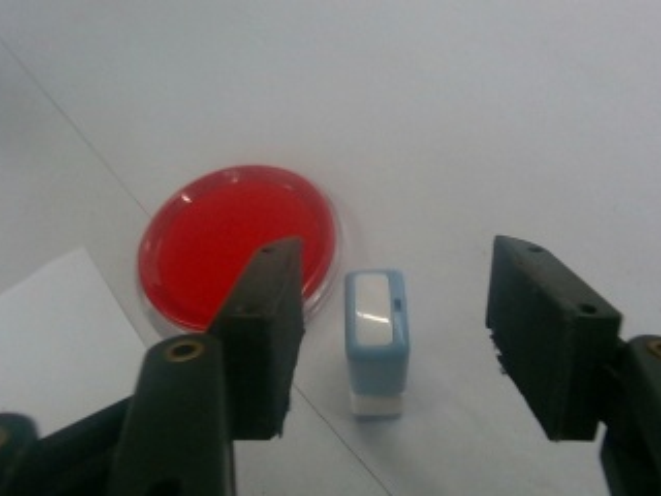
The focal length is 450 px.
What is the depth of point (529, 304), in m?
0.083
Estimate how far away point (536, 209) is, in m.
0.187
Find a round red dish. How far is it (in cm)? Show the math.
Location: (248, 205)
Edges: (139, 268), (333, 219)
Size in the image = sqrt((333 - 139)**2 + (268 - 219)**2) = 200 px
Real size ~ 7.6 cm
Depth = focal length * real size / size in the image = 450 * 7.6 / 200 = 17.1 cm
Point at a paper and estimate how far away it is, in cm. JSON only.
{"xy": [40, 356], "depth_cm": 16.7}
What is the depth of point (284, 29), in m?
0.271
